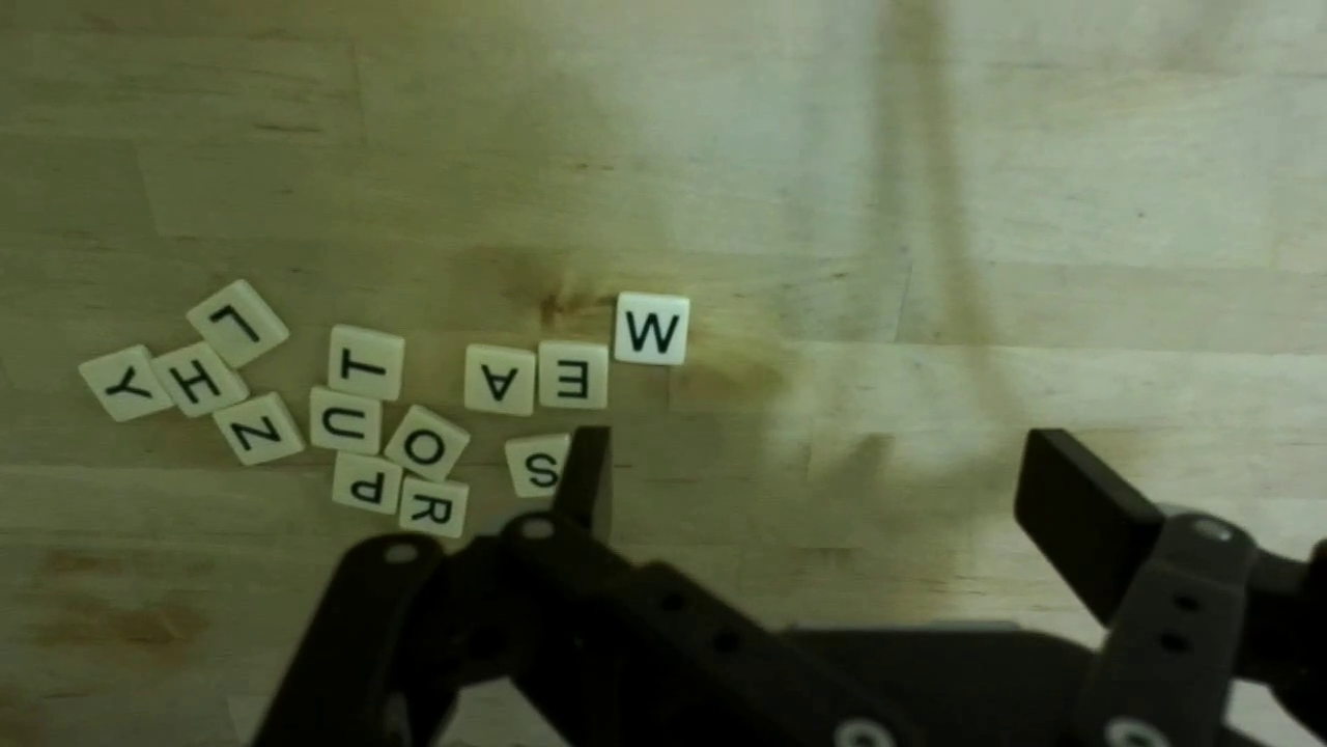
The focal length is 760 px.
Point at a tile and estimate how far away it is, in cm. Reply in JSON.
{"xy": [117, 375], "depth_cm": 20.5}
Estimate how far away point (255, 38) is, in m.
0.172
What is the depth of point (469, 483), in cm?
22.6
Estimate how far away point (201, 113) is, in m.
0.179
